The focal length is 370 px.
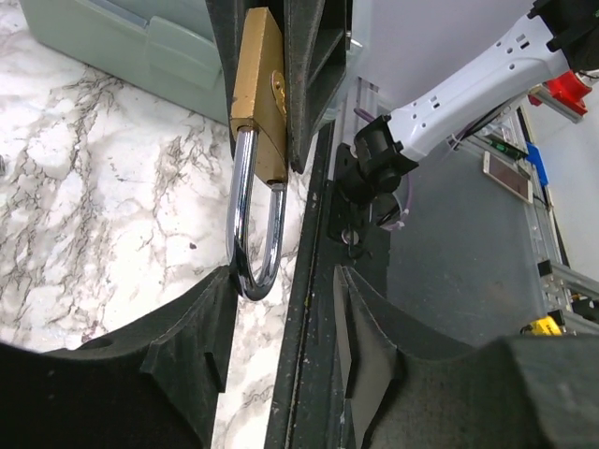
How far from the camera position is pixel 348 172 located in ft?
1.953

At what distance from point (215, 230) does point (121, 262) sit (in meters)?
0.120

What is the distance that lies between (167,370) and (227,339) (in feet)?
0.188

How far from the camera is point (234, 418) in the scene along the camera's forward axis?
39.5 centimetres

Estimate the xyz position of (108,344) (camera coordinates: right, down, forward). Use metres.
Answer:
(-0.038, 0.022, 0.070)

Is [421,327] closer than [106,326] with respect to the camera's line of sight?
Yes

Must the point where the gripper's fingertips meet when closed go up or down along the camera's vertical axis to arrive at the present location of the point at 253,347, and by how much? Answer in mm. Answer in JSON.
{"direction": "down", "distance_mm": 123}

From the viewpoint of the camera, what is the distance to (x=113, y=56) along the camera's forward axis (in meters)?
0.477

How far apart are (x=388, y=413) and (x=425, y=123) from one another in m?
0.451

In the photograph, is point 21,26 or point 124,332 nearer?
point 124,332

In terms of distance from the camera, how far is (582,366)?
0.104 ft

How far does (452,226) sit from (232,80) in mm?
636

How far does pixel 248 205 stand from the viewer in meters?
0.133

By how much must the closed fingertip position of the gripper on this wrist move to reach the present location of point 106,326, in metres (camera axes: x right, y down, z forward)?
(-0.198, 0.083, 0.230)

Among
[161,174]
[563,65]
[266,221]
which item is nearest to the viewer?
[563,65]

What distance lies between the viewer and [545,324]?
25.96 inches

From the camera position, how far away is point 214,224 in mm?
487

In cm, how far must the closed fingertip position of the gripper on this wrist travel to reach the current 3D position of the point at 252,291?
1.5

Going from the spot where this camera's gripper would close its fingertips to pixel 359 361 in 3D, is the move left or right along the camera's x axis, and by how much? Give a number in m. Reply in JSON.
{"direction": "right", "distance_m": 0.021}

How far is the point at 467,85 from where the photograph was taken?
1.395 ft

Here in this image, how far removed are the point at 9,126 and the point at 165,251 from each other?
230mm

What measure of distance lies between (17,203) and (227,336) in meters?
0.392

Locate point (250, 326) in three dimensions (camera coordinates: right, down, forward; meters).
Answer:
(-0.064, 0.119, 0.448)

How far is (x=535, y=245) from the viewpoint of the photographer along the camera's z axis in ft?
2.638

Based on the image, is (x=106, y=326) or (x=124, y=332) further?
(x=106, y=326)

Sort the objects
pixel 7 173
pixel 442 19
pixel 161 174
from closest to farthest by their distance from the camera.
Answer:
pixel 7 173 < pixel 161 174 < pixel 442 19

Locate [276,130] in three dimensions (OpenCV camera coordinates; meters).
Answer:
(-0.011, -0.041, 0.151)
